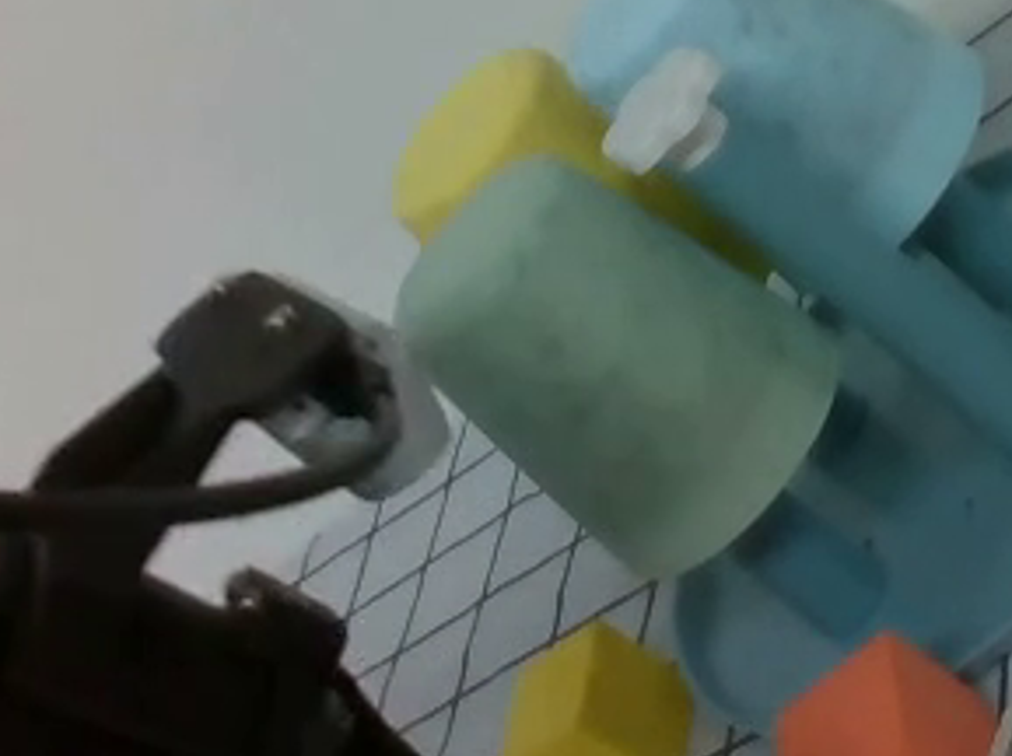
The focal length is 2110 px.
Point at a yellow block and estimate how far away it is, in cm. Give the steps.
Pixel: (597, 715)
Edge pixels: (502, 751), (678, 674)
Apparent size = sqrt((678 - 502)^2 + (751 - 674)^2) = 192 px
Actual size ≈ 5.1 cm
Distance = focal length * actual size / apparent size = 2110 * 5.1 / 192 = 56.0 cm
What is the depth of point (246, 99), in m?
0.743
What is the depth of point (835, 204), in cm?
49.7
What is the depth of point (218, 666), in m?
0.356
